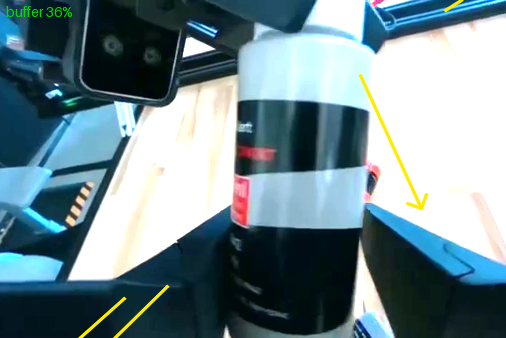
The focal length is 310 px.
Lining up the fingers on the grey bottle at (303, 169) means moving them 0.5 centimetres left and 3.0 centimetres up.
